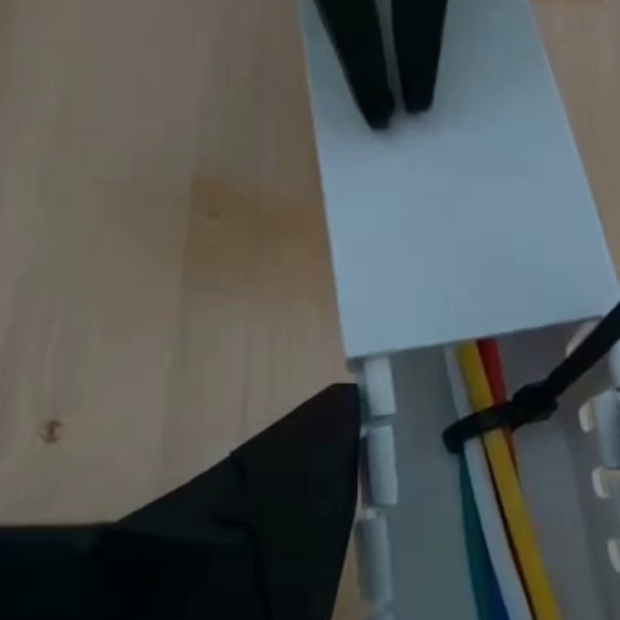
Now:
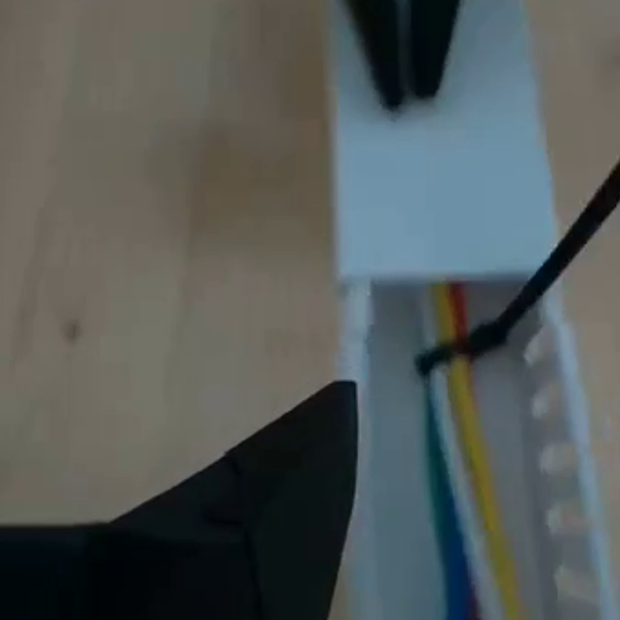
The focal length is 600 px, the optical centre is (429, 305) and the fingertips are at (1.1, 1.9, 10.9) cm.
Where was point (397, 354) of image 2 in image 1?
[425, 427]
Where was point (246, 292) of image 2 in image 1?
[246, 364]
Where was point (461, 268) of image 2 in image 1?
[489, 332]
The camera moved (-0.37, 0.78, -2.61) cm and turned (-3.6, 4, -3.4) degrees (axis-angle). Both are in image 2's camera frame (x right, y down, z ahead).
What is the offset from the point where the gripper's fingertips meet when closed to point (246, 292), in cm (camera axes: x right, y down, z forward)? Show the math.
Same point in image 1: (246, 364)
Lens distortion: small
Corrected for the turn = (246, 364) rotated by (3.6, -4, 3.4) degrees = (198, 315)
Disparity in x = 198 - 246 = -48 px
Pixels from centre = 198 - 429 = -231 px
Depth = (focal length × move right - pixels from centre × move ahead) / disparity = (600 × (-0.37) - (-231) × (-2.61)) / (-48) = (-222 - 602.91) / (-48) = -824.91 / (-48) = 17.2 cm
Right of the camera = (x - centre x) × depth / focal length = (246 - 429) × 17.2 / 600 = -5.2 cm
Down from the camera = (y - centre y) × depth / focal length = (292 - 305) × 17.2 / 600 = -0.4 cm
From the fingertips = (right, down, depth) - fingertips = (-5.2, -0.4, 17.2) - (1.1, 1.9, 10.9) = (-6.3, -2.3, 6.3) cm
Would closing now pinch that exact spot? no
